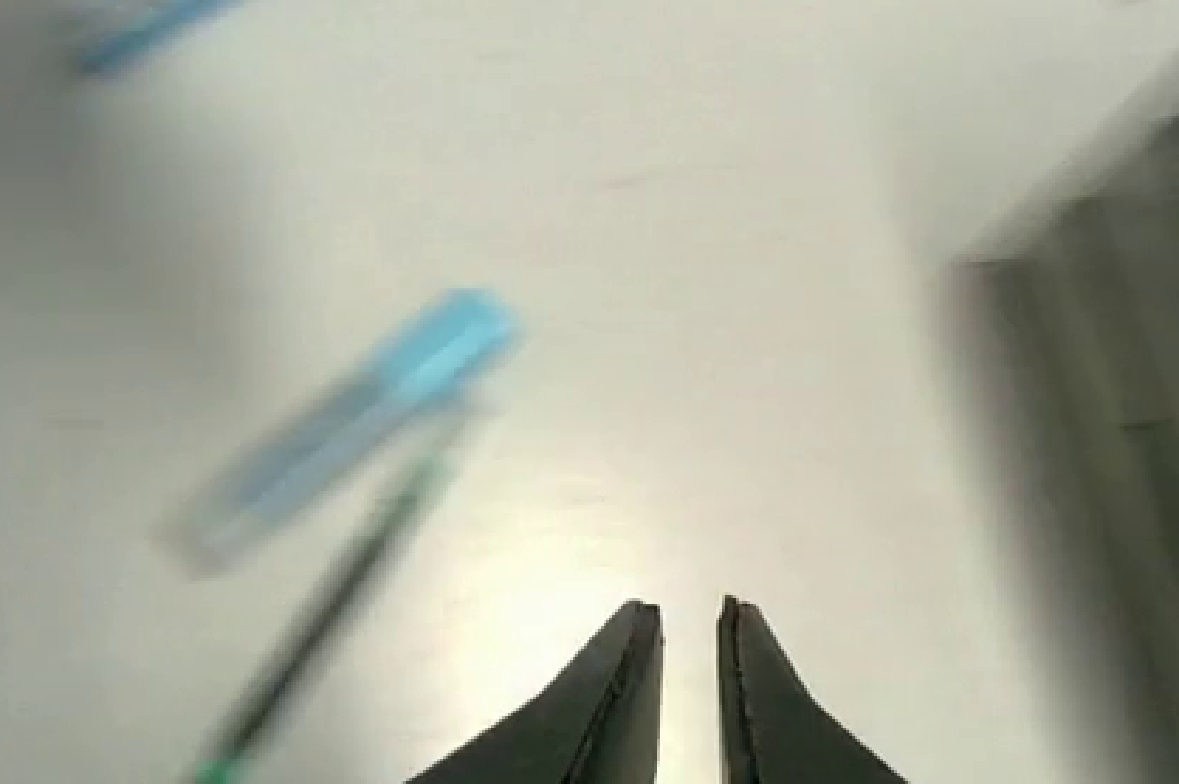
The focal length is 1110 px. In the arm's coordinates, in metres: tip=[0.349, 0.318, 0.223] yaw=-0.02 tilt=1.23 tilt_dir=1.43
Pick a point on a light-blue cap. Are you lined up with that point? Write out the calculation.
Light-blue cap: pixel (427, 365)
Where the gripper would land if lowered vertically: (493, 766)
Offset right in the image ≈ -0.031 m
Offset up in the image ≈ 0.124 m
Image right, in the arm's axes = (cos(yaw), sin(yaw)) = (cos(-0.02), sin(-0.02)) = (1.000, -0.020)
Image up, in the arm's axes = (-sin(yaw), cos(yaw)) = (0.020, 1.000)
Move = offset right × image right + offset up × image up = -0.031 × (1.000, -0.020) + 0.124 × (0.020, 1.000) = (-0.029, 0.125) m
Goal = tip + move = (0.349, 0.318) + (-0.029, 0.125) = (0.320, 0.443) m
Distance to move = √((-0.029)² + 0.125²) = 0.128 m
Lined up (within 0.02 m)? 0.128 ≥ 0.02, so no
